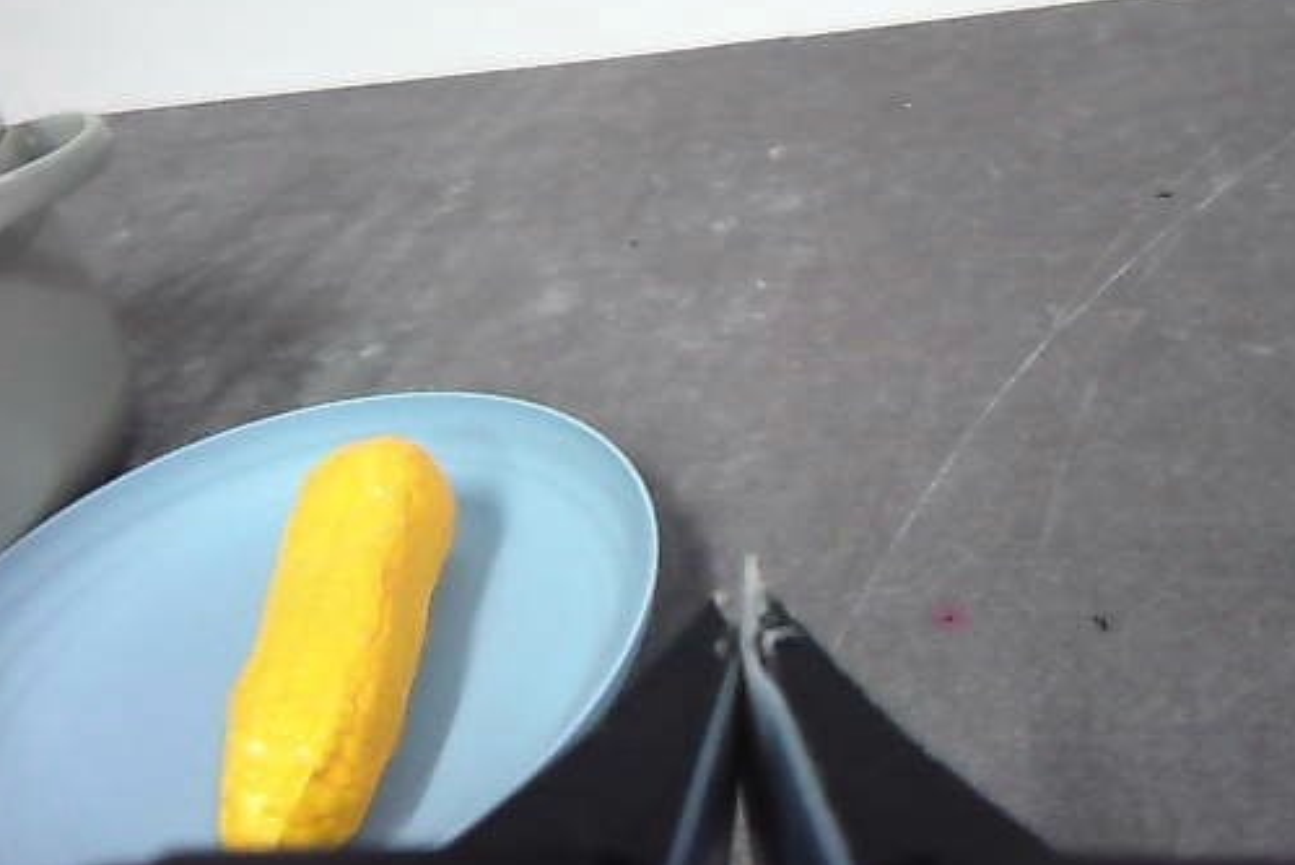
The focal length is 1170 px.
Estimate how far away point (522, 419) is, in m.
0.368
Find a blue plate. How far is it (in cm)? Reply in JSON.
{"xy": [63, 689], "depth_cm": 31.5}
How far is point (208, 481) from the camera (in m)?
0.370
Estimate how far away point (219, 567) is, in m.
0.351
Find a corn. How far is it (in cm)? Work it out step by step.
Position in the image: (317, 707)
Edges: (260, 624), (412, 674)
Span in the image = √((412 - 260)² + (674 - 624)²) = 160 px
Physical span ≈ 3.8 cm
Depth = focal length × physical span / span in the image = 1170 × 3.8 / 160 = 27.8 cm
